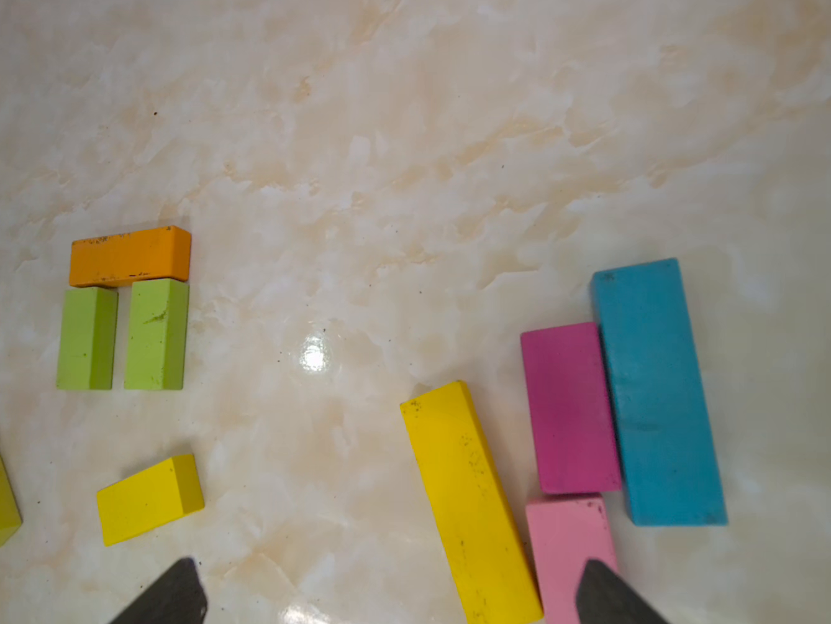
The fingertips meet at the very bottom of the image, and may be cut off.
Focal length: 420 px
The teal brick @ <657, 396> sits 11.8 cm from the gripper's fingertips.
The left-right offset of the pale pink brick @ <567, 563> with respect to the end effector is 6.4 cm to the right.
Distance from the claw tips to the magenta brick @ <567, 408> is estimated at 10.1 cm.
Depth-wise, along the approach, the long yellow brick @ <469, 506> lies in front of the fingers by 6.6 cm.
Only counting the approach direction, the pale pink brick @ <567, 563> is forward of the fingertip plane by 4.6 cm.
Compared with the fingertips, the long yellow brick @ <469, 506> sits off to the side by 2.9 cm to the right.
